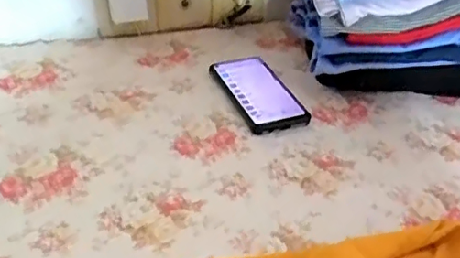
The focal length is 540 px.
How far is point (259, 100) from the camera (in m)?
0.685
